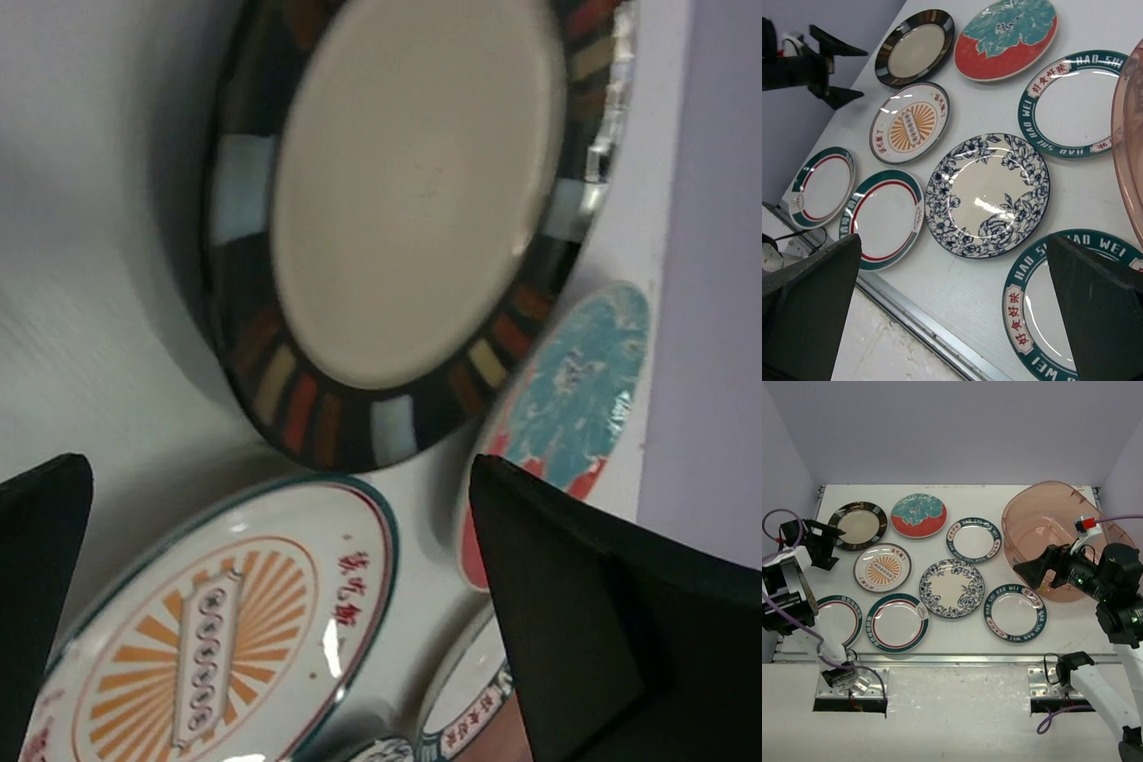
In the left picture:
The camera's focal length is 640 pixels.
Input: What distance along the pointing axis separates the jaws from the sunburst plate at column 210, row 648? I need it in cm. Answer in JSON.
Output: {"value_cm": 0.6}
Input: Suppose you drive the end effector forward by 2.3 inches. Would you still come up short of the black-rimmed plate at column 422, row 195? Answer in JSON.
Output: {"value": true}
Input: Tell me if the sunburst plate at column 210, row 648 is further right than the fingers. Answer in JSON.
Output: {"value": false}
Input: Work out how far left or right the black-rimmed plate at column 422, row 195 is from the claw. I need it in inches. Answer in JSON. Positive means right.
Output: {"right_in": 2.1}
